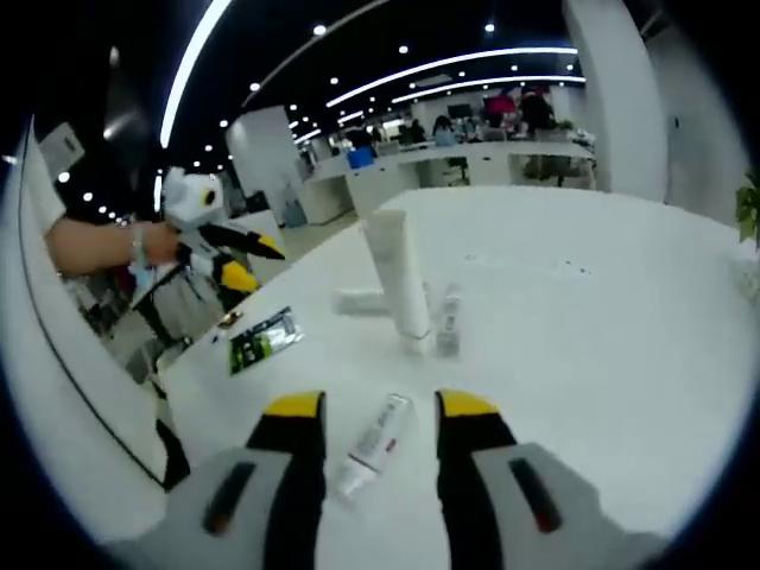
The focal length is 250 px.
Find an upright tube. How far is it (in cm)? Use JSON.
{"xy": [398, 279], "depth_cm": 25.1}
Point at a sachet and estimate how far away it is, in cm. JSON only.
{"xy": [264, 336], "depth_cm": 42.6}
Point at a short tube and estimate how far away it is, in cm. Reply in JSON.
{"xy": [375, 445], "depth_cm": 19.0}
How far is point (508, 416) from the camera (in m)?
0.199
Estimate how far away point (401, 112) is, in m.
4.766
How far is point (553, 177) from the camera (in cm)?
232.0
